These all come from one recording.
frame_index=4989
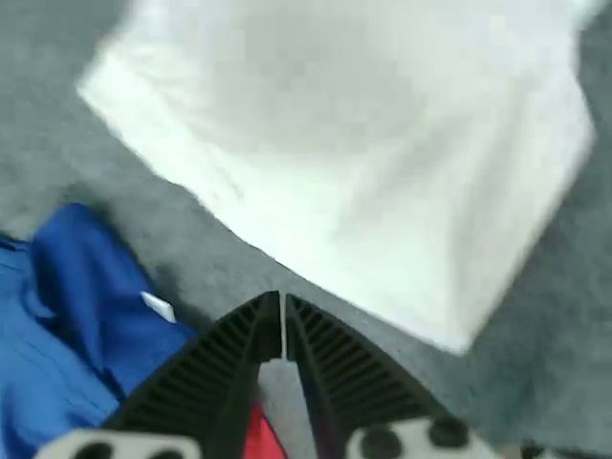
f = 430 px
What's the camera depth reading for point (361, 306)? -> 221 millimeters.
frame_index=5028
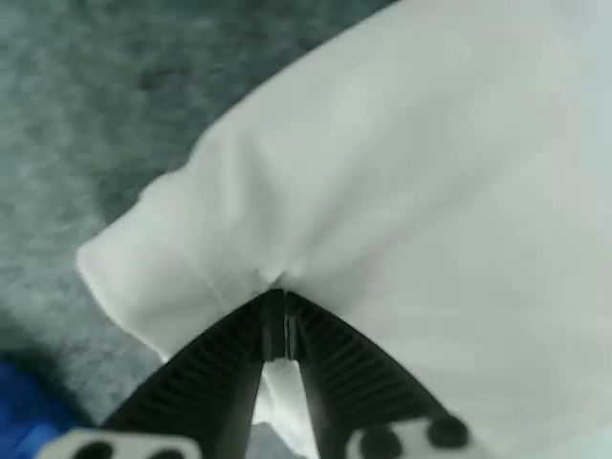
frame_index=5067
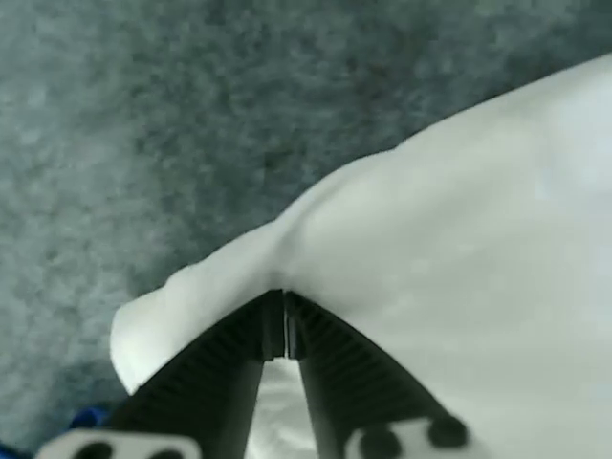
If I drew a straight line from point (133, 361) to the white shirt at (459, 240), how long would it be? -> 91 millimeters.
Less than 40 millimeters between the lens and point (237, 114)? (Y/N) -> N.
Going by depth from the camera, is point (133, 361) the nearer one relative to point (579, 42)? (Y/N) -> N.
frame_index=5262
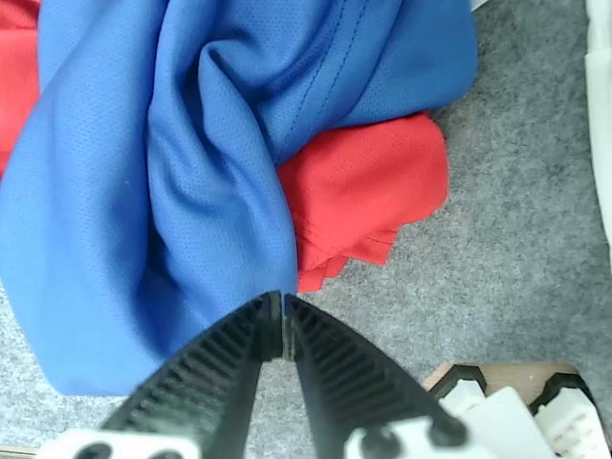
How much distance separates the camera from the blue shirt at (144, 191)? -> 139 millimeters.
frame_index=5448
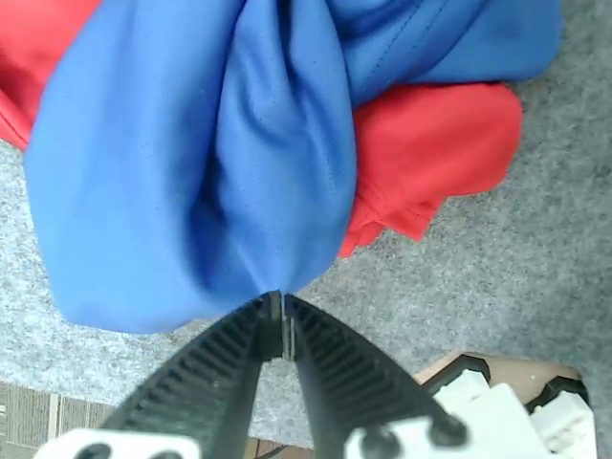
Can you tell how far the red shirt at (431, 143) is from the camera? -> 155 millimeters.
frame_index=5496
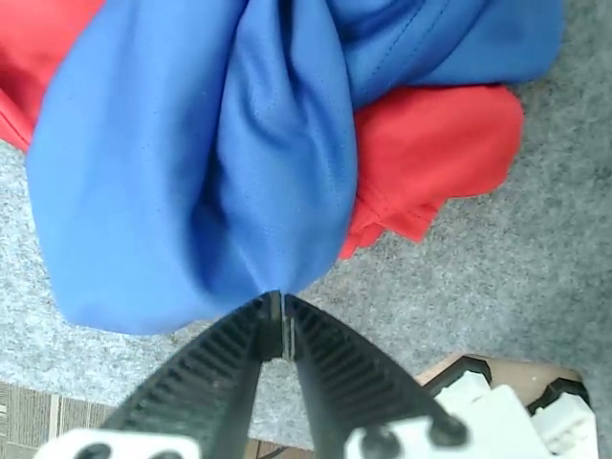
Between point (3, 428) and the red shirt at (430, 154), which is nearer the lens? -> The red shirt at (430, 154).
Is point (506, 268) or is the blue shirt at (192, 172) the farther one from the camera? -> Point (506, 268).
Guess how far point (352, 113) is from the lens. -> 153 millimeters.
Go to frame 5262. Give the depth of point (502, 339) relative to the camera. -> 225 millimeters.
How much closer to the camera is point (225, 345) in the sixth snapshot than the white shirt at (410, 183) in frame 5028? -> 22 millimeters.
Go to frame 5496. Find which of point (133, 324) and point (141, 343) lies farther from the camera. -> Point (141, 343).
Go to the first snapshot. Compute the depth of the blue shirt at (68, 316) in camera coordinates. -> 203 millimeters.
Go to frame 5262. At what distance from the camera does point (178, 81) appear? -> 131 millimeters.
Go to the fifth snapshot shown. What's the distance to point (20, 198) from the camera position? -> 210 millimeters.
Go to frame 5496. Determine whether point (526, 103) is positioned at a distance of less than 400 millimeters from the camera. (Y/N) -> Y.
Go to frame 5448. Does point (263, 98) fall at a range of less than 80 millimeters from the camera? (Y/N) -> N.
